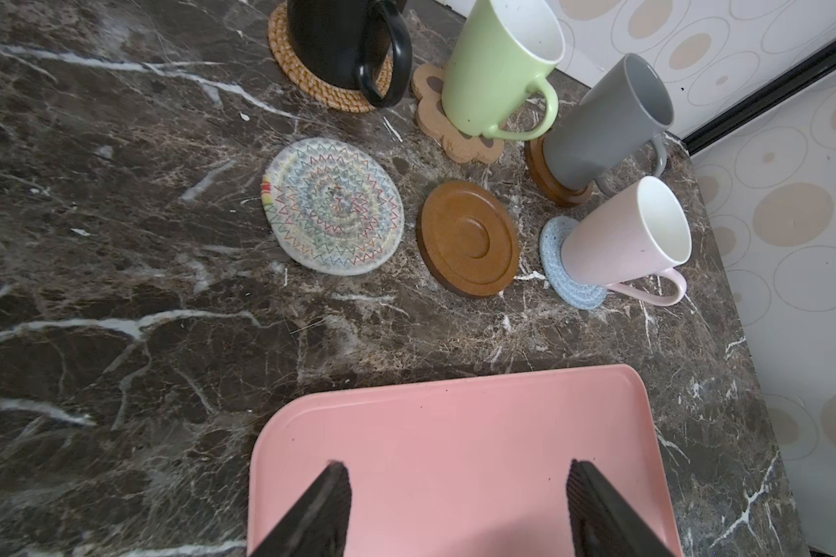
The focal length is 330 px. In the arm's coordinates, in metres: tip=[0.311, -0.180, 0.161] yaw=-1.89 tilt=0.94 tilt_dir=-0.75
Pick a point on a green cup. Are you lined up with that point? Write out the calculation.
Green cup: pixel (510, 45)
Where the gripper would land if lowered straight down: (340, 454)
Offset right in the picture ~ 0.072 m
Offset up in the picture ~ 0.272 m
Picture right, in the arm's axes = (cos(yaw), sin(yaw)) = (cos(-1.89), sin(-1.89)) = (-0.314, -0.949)
Picture up, in the arm's axes = (-sin(yaw), cos(yaw)) = (0.949, -0.314)
Move = offset right * picture right + offset up * picture up = 0.072 * (-0.314, -0.949) + 0.272 * (0.949, -0.314) = (0.236, -0.154) m
Target = tip + move = (0.311, -0.180) + (0.236, -0.154) = (0.547, -0.334) m
Distance to move = sqrt(0.236**2 + (-0.154)**2) = 0.282 m
Lined up (within 0.02 m)? 0.282 >= 0.02, so no
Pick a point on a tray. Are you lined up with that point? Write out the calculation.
Tray: pixel (458, 453)
Where the gripper would land if lowered straight down: (340, 454)
Offset right in the picture ~ 0.089 m
Offset up in the picture ~ -0.003 m
Picture right, in the arm's axes = (cos(yaw), sin(yaw)) = (cos(-1.89), sin(-1.89)) = (-0.314, -0.949)
Picture up, in the arm's axes = (-sin(yaw), cos(yaw)) = (0.949, -0.314)
Move = offset right * picture right + offset up * picture up = 0.089 * (-0.314, -0.949) + (-0.003) * (0.949, -0.314) = (-0.031, -0.084) m
Target = tip + move = (0.311, -0.180) + (-0.031, -0.084) = (0.280, -0.264) m
Distance to move = sqrt((-0.031)**2 + (-0.084)**2) = 0.090 m
Lined up (within 0.02 m)? 0.090 >= 0.02, so no
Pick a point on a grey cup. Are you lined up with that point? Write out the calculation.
Grey cup: pixel (621, 115)
Where the gripper would land if lowered straight down: (340, 454)
Offset right in the picture ~ 0.210 m
Offset up in the picture ~ 0.280 m
Picture right, in the arm's axes = (cos(yaw), sin(yaw)) = (cos(-1.89), sin(-1.89)) = (-0.314, -0.949)
Picture up, in the arm's axes = (-sin(yaw), cos(yaw)) = (0.949, -0.314)
Move = offset right * picture right + offset up * picture up = 0.210 * (-0.314, -0.949) + 0.280 * (0.949, -0.314) = (0.200, -0.287) m
Target = tip + move = (0.311, -0.180) + (0.200, -0.287) = (0.511, -0.467) m
Distance to move = sqrt(0.200**2 + (-0.287)**2) = 0.350 m
Lined up (within 0.02 m)? 0.350 >= 0.02, so no
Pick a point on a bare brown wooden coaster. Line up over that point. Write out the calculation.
Bare brown wooden coaster: pixel (467, 236)
Where the gripper would land if lowered straight down: (340, 454)
Offset right in the picture ~ 0.096 m
Offset up in the picture ~ 0.173 m
Picture right, in the arm's axes = (cos(yaw), sin(yaw)) = (cos(-1.89), sin(-1.89)) = (-0.314, -0.949)
Picture up, in the arm's axes = (-sin(yaw), cos(yaw)) = (0.949, -0.314)
Move = offset right * picture right + offset up * picture up = 0.096 * (-0.314, -0.949) + 0.173 * (0.949, -0.314) = (0.134, -0.145) m
Target = tip + move = (0.311, -0.180) + (0.134, -0.145) = (0.445, -0.325) m
Distance to move = sqrt(0.134**2 + (-0.145)**2) = 0.197 m
Already lined up (within 0.02 m)? 0.197 >= 0.02, so no
